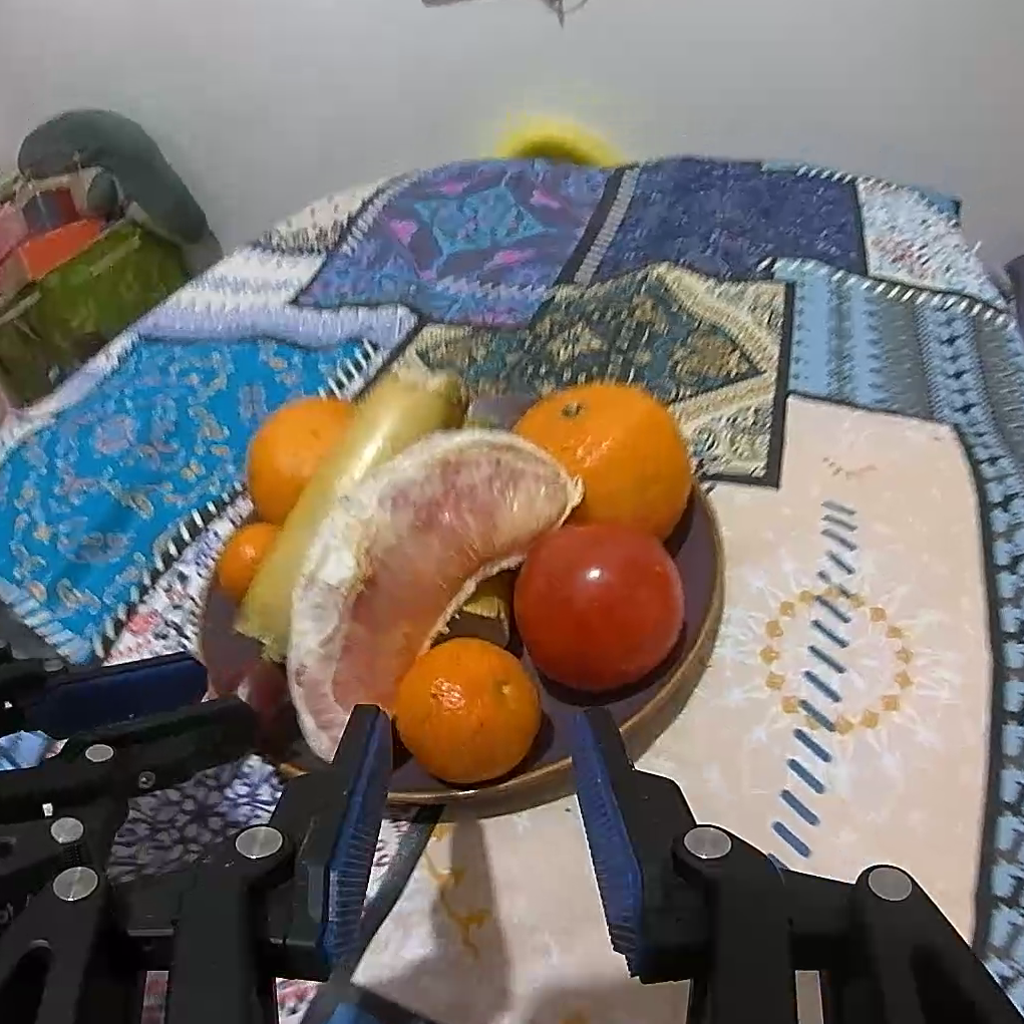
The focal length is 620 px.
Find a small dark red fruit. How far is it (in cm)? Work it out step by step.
Location: (597, 602)
Edge pixels: (515, 607), (683, 607)
Apparent size = 683 - 515 = 168 px
Actual size ~ 4.6 cm
Distance = focal length * actual size / apparent size = 620 * 4.6 / 168 = 17.0 cm
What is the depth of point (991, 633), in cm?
16.2
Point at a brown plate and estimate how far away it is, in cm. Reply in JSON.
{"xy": [642, 710], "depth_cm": 16.0}
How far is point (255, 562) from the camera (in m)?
0.209
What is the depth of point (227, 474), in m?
0.313
